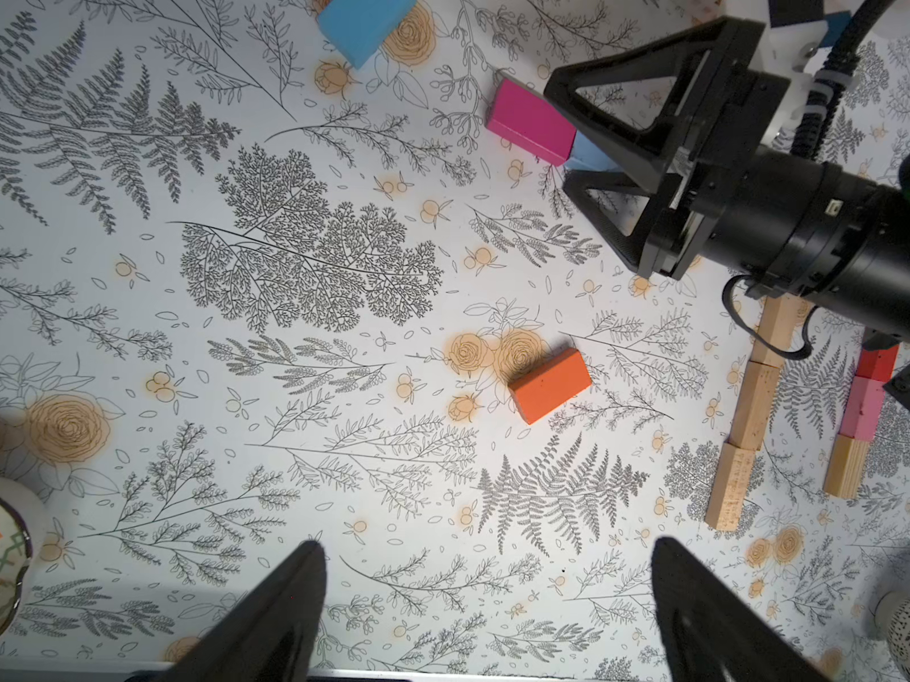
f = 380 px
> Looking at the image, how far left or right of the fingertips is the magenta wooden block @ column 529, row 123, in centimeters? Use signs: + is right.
3.2
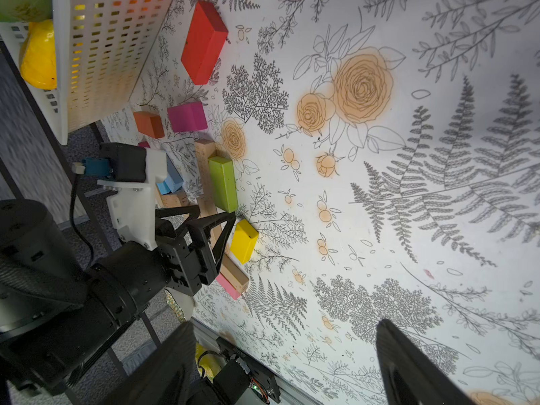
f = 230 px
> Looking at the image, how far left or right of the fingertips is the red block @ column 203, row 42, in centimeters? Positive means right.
-7.4
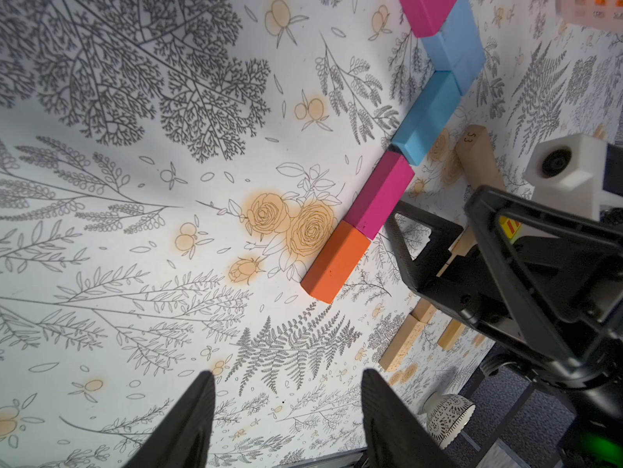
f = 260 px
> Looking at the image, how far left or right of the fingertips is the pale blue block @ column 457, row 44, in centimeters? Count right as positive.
11.6
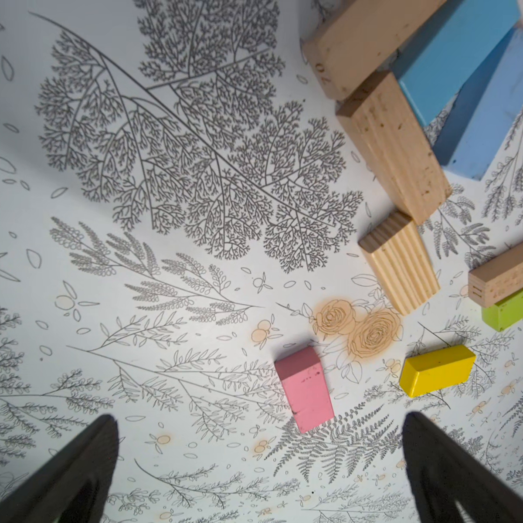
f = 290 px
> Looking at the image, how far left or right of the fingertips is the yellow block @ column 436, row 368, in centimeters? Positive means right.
14.1
